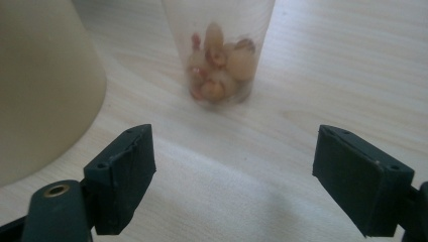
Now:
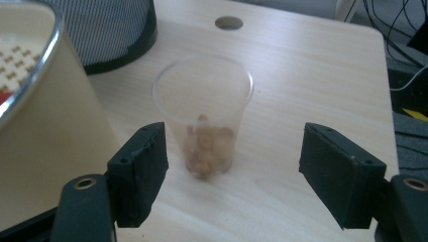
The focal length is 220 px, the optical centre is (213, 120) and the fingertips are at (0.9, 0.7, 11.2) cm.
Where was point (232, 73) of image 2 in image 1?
out of view
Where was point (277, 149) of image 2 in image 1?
[310, 77]
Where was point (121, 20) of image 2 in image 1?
out of view
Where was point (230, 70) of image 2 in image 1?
out of view
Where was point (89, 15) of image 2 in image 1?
out of view
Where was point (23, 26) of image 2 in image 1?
out of view
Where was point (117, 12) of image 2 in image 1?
out of view
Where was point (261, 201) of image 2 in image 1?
[292, 137]
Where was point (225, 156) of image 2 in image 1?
[244, 77]
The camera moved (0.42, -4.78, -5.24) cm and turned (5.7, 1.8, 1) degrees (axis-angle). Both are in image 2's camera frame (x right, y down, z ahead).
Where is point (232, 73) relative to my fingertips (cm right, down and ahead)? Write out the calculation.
In image 1: out of view, so can't triangulate
Depth by eye: about 16.8 cm
Right of the camera = (x - centre x) * depth / focal length = (232 - 213) * 16.8 / 220 = 1.5 cm
Down from the camera = (y - centre y) * depth / focal length = (73 - 120) * 16.8 / 220 = -3.6 cm
From the fingertips = (right, down, depth) - fingertips = (1.5, -3.6, 16.8) - (0.9, 0.7, 11.2) = (0.6, -4.3, 5.6) cm
Between the fingers? no
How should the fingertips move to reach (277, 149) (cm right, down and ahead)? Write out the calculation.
In image 1: (310, 77)
Lens distortion: small
Without the rotation = (310, 77) rotated by (-5.7, -1.8, -1) degrees = (300, 98)
Shift in y = 98 - 149 = -51 px
Pixels from centre = 98 - 120 = -22 px
Depth = (focal length * move down - pixels from centre * move ahead) / shift = (220 * (-4.78) - (-22) * (-5.24)) / (-51) = (-1051.6 - 115.28) / (-51) = -1166.88 / (-51) = 22.9 cm
Right of the camera = (x - centre x) * depth / focal length = (277 - 213) * 22.9 / 220 = 6.7 cm
Down from the camera = (y - centre y) * depth / focal length = (149 - 120) * 22.9 / 220 = 3.0 cm
From the fingertips = (right, down, depth) - fingertips = (6.7, 3.0, 22.9) - (0.9, 0.7, 11.2) = (5.8, 2.3, 11.7) cm
Between the fingers? no
